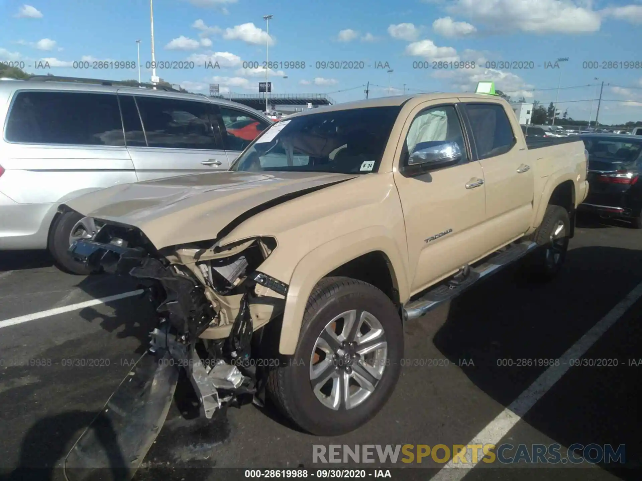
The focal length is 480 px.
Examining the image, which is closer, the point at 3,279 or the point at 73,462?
the point at 73,462

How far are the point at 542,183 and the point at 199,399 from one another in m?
4.03

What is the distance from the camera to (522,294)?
205 inches

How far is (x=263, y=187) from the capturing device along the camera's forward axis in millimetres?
3064

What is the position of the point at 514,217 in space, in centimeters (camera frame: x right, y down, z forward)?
(181, -21, 452)

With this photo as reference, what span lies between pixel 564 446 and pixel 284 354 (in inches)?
68.8

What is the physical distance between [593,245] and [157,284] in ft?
22.8

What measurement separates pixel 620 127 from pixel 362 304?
43.6m

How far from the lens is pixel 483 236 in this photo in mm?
4070

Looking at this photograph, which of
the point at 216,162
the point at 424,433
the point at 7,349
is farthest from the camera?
the point at 216,162

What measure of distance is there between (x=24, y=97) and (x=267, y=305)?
4388mm

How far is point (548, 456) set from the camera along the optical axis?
274cm

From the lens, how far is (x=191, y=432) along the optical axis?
294cm

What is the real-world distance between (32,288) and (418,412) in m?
4.33

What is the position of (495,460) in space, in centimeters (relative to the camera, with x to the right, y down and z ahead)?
(98, 124, 272)

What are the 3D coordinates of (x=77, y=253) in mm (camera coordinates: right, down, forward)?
(-1397, 74, 2781)

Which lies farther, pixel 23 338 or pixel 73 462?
pixel 23 338

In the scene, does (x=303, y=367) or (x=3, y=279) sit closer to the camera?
(x=303, y=367)

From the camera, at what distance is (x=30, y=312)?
182 inches

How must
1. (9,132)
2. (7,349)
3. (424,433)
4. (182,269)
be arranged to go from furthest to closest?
(9,132) > (7,349) > (424,433) > (182,269)

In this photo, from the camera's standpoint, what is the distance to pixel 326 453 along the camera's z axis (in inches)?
109

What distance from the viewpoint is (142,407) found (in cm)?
278

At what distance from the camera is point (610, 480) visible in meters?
2.55
